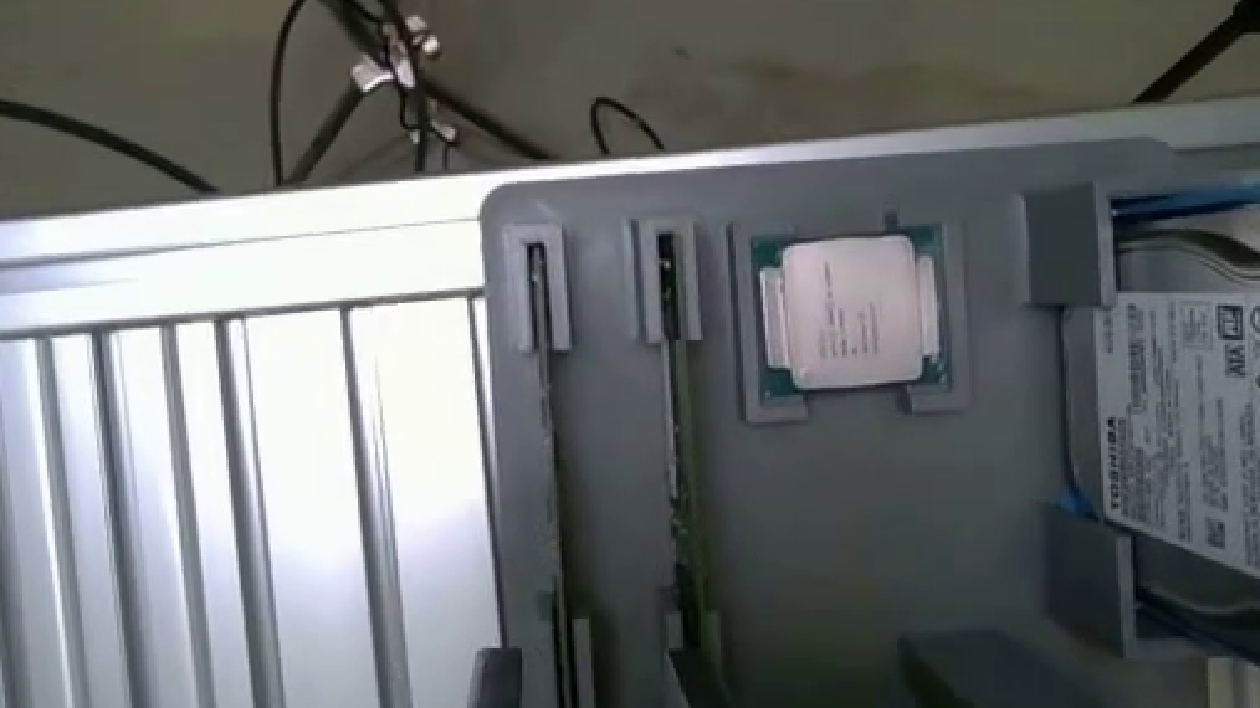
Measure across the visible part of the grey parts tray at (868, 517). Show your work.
True size ≈ 16.9 cm
Opposite edges: (498, 522), (1061, 483)
Size in pixels = √((1061 - 498)² + (522 - 483)²) = 564 px
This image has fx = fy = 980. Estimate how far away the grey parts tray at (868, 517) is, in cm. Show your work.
Depth = focal length · true size / size in pixels = 980 · 16.9 / 564 = 29.4 cm
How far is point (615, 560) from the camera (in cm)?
29.3
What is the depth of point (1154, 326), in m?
0.239
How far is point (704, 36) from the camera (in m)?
1.159
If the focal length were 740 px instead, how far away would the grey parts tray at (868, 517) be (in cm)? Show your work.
Depth = focal length · true size / size in pixels = 740 · 16.9 / 564 = 22.2 cm
